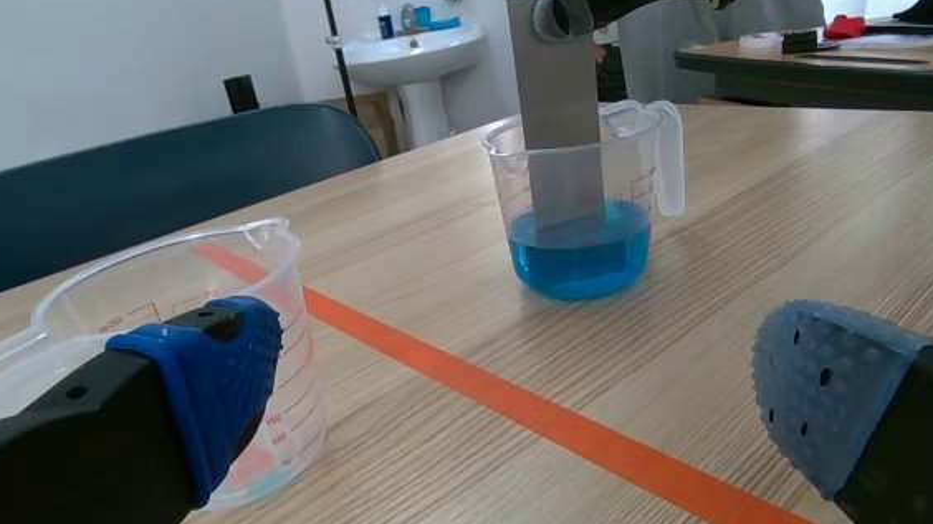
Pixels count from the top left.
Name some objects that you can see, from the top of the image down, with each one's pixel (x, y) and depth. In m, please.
- red object: [842, 27]; 0.959 m
- white sink: [416, 65]; 2.321 m
- clear plastic measuring cup: [578, 219]; 0.321 m

